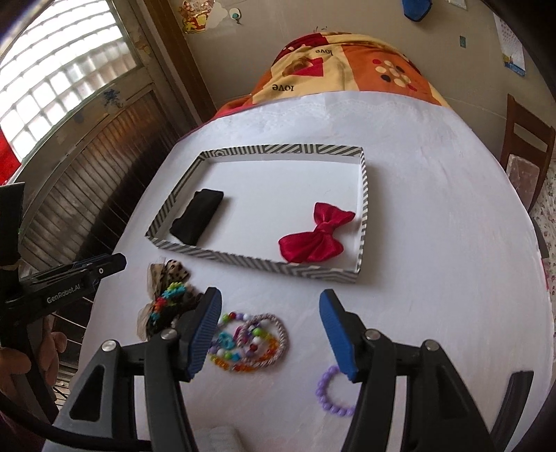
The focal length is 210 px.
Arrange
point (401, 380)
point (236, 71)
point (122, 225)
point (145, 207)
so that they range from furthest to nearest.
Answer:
point (236, 71) > point (122, 225) > point (145, 207) > point (401, 380)

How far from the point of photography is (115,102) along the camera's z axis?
0.382 meters

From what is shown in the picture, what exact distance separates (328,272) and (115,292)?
36.5 cm

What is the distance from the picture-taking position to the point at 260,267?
25.9 centimetres

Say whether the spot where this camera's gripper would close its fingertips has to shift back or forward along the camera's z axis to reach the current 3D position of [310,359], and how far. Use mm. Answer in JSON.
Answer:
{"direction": "forward", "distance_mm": 67}

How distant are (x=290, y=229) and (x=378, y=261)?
0.415 feet

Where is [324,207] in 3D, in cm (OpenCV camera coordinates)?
(7.7, -4.1, 28.4)

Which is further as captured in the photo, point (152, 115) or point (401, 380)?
point (152, 115)

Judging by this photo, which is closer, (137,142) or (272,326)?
(272,326)

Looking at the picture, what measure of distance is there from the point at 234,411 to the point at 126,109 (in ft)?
2.378

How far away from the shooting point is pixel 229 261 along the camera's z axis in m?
0.277

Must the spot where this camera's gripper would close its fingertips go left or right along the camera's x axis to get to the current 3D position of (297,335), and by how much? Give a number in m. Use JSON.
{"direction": "right", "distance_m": 0.031}

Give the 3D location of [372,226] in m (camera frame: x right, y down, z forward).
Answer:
(0.141, -0.016, 0.264)

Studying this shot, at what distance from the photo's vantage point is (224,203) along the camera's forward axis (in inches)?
14.06

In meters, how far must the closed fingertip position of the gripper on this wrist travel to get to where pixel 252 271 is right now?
0.144

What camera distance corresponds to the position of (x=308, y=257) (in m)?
0.240

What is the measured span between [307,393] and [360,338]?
0.522 ft

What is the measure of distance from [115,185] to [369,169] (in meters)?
0.609

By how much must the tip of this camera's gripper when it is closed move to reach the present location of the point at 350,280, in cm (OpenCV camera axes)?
(9.0, 1.1, 9.2)

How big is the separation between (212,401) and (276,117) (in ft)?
1.691

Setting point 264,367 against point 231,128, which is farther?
point 231,128

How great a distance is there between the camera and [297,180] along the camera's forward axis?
0.346 metres

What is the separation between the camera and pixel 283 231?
296 millimetres

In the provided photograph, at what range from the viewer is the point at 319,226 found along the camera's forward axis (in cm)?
26.0

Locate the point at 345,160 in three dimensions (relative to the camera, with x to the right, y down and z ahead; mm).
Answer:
(135, -135, 339)

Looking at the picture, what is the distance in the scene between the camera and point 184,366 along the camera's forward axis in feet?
0.201

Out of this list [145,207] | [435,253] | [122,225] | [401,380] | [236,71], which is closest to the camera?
[401,380]
